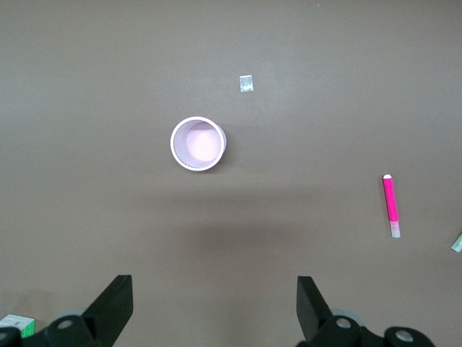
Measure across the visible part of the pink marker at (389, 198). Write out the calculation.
Actual size ≈ 13.5 cm
Edge pixels: (386, 174), (396, 237)
Size in the image = sqrt((396 - 386)^2 + (237 - 174)^2) = 64 px
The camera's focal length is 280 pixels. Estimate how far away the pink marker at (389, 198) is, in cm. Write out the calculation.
Depth = focal length * actual size / size in the image = 280 * 13.5 / 64 = 59.1 cm
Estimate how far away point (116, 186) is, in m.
0.584
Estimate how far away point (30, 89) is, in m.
0.557
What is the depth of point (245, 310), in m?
0.619
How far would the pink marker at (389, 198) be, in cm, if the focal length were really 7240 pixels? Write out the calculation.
Depth = focal length * actual size / size in the image = 7240 * 13.5 / 64 = 1527.2 cm
